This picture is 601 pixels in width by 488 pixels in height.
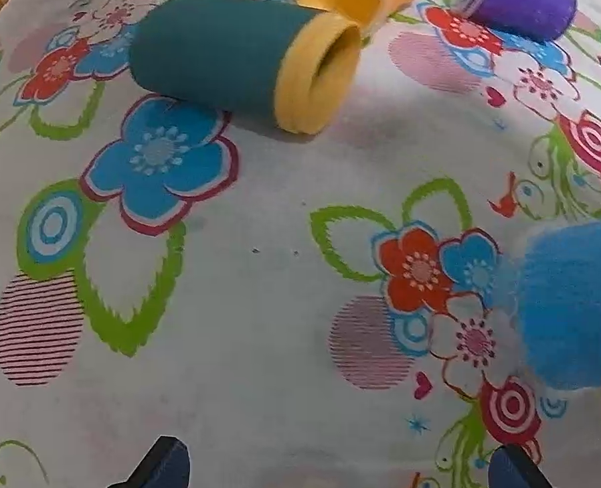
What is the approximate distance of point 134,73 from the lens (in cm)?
19.7

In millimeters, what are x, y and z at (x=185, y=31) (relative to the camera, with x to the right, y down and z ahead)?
(-57, -106, 178)

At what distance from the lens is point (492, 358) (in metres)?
0.15

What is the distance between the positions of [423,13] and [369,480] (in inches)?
12.09

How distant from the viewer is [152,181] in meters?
0.20

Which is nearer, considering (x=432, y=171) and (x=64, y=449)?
(x=64, y=449)

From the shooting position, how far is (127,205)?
191 millimetres

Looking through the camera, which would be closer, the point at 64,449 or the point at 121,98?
the point at 64,449

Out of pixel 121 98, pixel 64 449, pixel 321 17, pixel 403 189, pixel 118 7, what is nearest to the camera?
pixel 64 449

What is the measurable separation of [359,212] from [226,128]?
0.09m

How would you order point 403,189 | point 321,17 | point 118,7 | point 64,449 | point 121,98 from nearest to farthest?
1. point 64,449
2. point 321,17
3. point 403,189
4. point 121,98
5. point 118,7

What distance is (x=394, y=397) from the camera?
148mm

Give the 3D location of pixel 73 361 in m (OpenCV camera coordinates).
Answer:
(-0.101, 0.046, 0.157)

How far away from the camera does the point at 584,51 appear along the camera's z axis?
26.8cm

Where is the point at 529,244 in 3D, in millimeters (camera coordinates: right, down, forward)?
(111, -4, 179)

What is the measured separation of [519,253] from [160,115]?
20.3 centimetres

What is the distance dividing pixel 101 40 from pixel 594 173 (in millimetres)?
352

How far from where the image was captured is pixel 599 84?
247mm

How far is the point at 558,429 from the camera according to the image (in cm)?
13.8

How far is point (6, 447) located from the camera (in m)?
0.14

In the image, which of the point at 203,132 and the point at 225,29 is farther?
the point at 203,132

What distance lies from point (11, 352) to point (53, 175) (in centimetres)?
10.0

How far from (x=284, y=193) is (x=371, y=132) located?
5.8 centimetres
